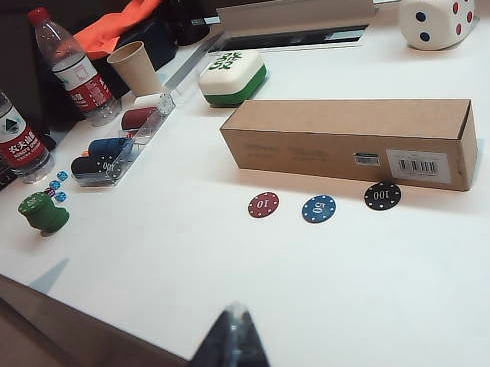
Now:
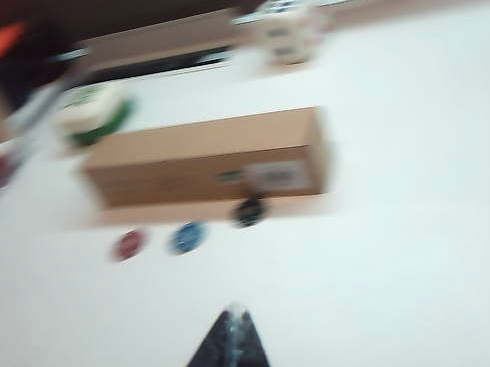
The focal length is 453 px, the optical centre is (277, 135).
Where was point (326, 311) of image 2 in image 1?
[463, 309]
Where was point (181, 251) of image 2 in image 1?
[311, 222]
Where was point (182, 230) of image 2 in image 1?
[314, 202]
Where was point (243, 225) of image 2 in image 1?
[377, 208]
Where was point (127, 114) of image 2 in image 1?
[264, 82]
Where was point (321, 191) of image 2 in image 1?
[463, 189]
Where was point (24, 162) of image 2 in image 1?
[169, 114]
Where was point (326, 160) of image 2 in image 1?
[472, 157]
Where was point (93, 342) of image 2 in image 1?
[228, 289]
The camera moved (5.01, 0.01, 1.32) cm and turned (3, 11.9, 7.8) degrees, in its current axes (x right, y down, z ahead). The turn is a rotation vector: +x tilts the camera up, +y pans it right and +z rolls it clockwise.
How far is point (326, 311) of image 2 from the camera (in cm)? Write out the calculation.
In image 1: (463, 309)
Lens distortion: small
Corrected for the turn = (463, 309) rotated by (-3, -11.9, -7.8) degrees = (385, 305)
Disparity in x = 385 - 326 = 59 px
Pixels from centre = 385 - 277 = 108 px
Depth = (focal length · move right - pixels from centre · move ahead) / disparity = (453 · 5.01 - 108 · 1.32) / 59 = (2269.53 - 142.56) / 59 = 2126.97 / 59 = 36.1 cm
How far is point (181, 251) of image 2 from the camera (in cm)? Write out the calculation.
In image 1: (311, 222)
Lens distortion: small
Corrected for the turn = (311, 222) rotated by (-3, -11.9, -7.8) degrees = (230, 248)
Disparity in x = 230 - 181 = 49 px
Pixels from centre = 230 - 277 = -47 px
Depth = (focal length · move right - pixels from centre · move ahead) / disparity = (453 · 5.01 - (-47) · 1.32) / 49 = (2269.53 - (-62.04)) / 49 = 2331.57 / 49 = 47.6 cm
